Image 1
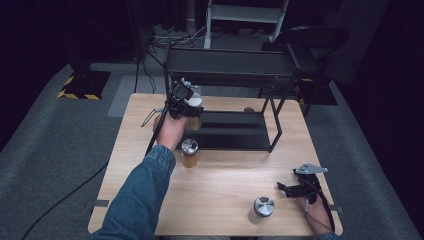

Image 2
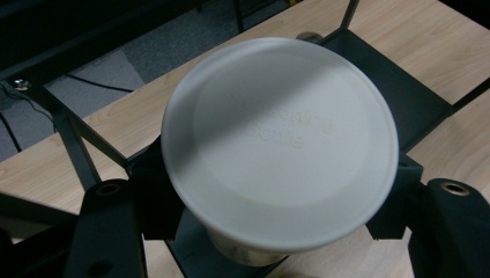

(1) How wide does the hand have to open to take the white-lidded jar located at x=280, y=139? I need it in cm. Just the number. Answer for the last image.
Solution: 6.9
